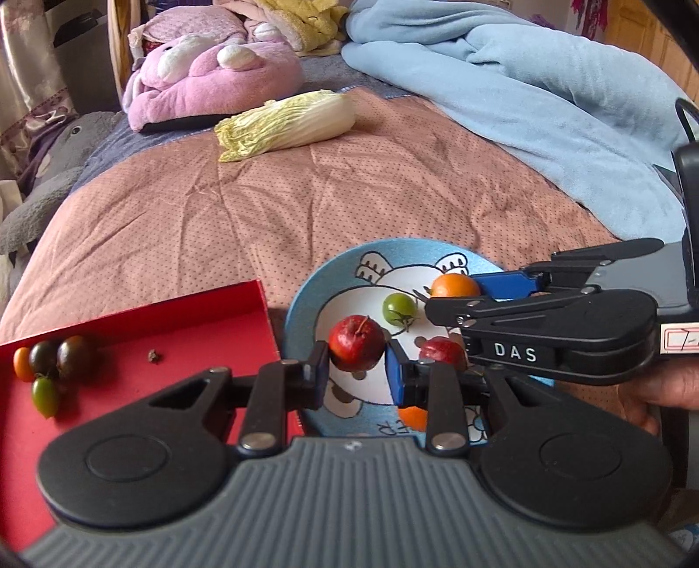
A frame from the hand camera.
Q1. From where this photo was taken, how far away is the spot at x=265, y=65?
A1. 464 mm

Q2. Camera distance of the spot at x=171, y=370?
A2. 213 mm

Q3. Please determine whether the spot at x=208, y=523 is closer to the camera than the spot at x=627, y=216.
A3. yes

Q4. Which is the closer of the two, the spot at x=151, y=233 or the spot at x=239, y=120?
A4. the spot at x=151, y=233

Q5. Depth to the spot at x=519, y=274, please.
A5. 188 mm

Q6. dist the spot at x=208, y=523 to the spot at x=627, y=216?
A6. 477 mm

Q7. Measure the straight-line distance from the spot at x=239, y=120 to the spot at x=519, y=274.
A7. 424 mm

